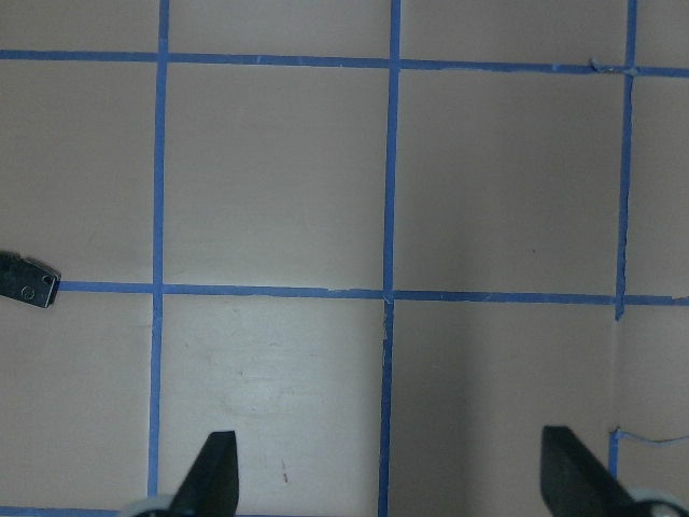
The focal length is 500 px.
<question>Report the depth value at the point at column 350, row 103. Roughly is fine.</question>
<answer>517 millimeters</answer>
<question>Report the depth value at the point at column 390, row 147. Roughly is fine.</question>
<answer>518 millimeters</answer>
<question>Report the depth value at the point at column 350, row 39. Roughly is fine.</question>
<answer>516 millimeters</answer>
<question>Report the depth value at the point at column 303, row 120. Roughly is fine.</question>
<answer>517 millimeters</answer>
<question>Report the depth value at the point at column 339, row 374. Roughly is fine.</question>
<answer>522 millimeters</answer>
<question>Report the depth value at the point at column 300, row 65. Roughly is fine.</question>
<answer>516 millimeters</answer>
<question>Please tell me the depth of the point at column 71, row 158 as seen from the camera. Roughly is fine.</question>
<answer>516 millimeters</answer>
